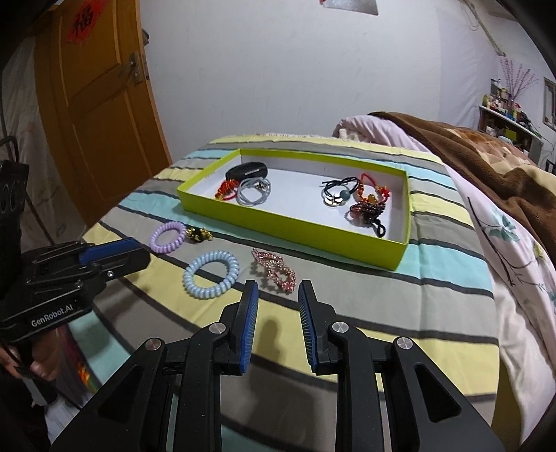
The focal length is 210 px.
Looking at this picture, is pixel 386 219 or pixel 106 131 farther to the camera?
pixel 106 131

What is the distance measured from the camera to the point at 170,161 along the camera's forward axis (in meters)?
0.99

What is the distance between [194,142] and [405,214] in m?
1.38

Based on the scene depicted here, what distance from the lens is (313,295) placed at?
0.335ft

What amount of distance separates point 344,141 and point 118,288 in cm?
47.2

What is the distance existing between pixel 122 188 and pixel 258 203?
1.26 m

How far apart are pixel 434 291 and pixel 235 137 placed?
0.55 metres

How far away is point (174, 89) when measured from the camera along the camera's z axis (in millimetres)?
990

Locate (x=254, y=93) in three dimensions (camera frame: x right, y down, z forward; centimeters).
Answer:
(-13.0, -83.9, 108.6)

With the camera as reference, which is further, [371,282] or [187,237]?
[187,237]

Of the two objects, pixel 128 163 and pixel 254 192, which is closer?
pixel 254 192

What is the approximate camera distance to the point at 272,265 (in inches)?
7.50

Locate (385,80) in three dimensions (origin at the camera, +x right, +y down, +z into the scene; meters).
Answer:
(0.737, -1.033, 1.030)

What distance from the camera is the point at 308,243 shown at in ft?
0.66

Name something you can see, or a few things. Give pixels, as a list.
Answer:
- bed (504, 209)

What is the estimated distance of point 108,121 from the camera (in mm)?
772

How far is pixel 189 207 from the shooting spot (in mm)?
268

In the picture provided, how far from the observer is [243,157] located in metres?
0.36
